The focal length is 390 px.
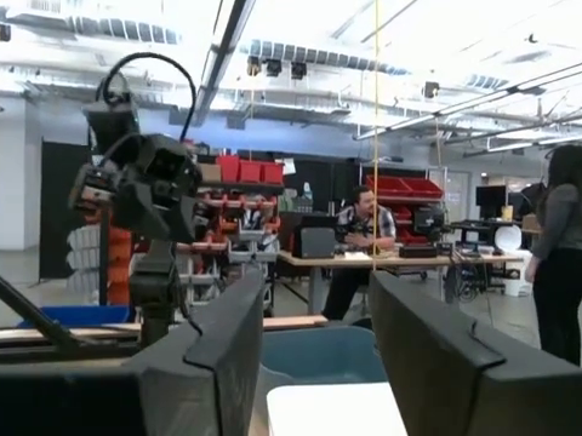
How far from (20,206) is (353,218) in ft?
12.389

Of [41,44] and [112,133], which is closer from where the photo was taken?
[112,133]

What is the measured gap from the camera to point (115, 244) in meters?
2.499

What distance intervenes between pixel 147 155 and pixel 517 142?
18.634ft

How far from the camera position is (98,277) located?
255.3cm

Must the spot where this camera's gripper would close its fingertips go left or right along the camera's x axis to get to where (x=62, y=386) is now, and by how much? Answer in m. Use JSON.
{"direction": "left", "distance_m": 0.027}

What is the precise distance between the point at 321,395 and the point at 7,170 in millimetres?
5076

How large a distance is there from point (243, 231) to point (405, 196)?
7.891 feet

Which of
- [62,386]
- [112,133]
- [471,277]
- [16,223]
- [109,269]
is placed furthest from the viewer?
[16,223]

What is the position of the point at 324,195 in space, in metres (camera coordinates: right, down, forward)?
(0.408, -0.279, 4.890)

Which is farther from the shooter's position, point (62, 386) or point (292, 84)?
point (292, 84)

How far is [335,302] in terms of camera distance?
275.9cm

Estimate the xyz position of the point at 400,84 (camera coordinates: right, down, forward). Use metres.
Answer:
(1.300, -1.594, 4.690)

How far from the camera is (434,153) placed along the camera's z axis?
5.102 m

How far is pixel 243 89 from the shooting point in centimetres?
442.7

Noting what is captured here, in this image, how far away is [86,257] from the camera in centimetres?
251.9

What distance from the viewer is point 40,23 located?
333.9cm

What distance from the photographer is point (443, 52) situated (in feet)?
13.391

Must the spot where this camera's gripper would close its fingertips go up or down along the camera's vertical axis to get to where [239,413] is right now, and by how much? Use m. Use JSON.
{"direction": "down", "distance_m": 0.019}

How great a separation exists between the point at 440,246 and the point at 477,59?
2.583 meters

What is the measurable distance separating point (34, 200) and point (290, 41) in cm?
332.0

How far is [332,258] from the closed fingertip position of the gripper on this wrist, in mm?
2277

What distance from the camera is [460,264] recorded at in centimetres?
260.6

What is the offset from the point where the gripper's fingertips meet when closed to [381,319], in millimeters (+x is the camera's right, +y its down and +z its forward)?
(15, 6, -13)

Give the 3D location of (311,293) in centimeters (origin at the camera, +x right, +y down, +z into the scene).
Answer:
(13.5, 52.0, 270.3)

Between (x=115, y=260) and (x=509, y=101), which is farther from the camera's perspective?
(x=509, y=101)

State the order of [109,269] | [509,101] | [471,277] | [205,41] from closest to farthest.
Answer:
[109,269], [471,277], [205,41], [509,101]
